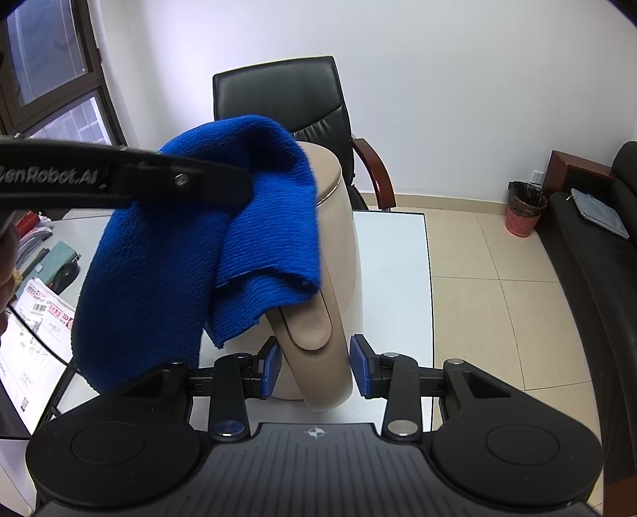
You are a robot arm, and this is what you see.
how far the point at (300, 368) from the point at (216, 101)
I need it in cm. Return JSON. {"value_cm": 111.3}
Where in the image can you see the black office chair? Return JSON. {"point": [286, 95]}
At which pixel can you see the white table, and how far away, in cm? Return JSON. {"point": [394, 254], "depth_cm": 43.6}
